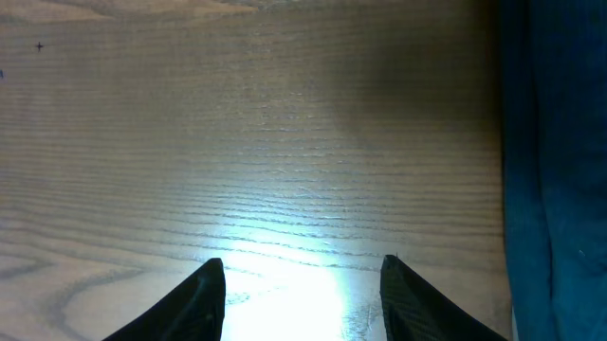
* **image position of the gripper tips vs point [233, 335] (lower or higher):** higher
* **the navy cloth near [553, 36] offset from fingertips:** right: 118mm; up: 68mm; forward: 85mm
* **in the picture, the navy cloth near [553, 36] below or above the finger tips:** above
